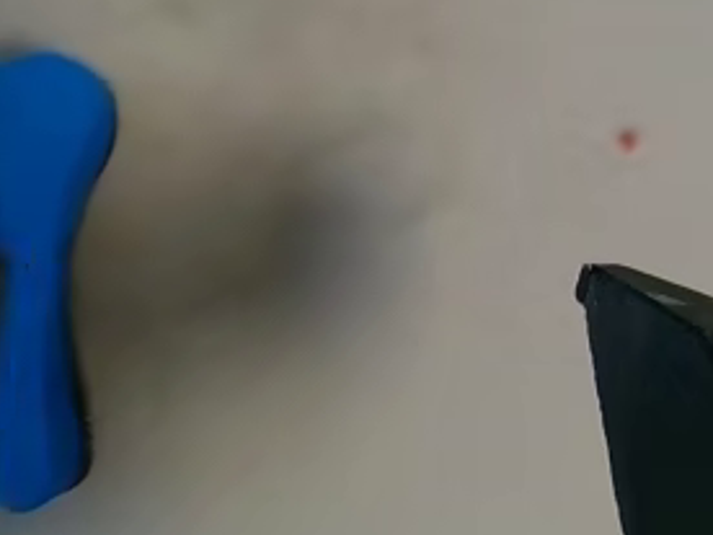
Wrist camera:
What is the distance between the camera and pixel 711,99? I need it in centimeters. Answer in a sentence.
The depth is 16.4 centimetres.

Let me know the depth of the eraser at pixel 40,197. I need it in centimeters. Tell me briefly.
Roughly 14.2 centimetres.

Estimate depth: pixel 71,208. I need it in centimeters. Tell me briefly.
14.6 centimetres or so.

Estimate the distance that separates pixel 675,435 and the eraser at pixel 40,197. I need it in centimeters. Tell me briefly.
Best guess: 8.9 centimetres.

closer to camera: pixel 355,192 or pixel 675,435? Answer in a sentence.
Pixel 675,435 is nearer.

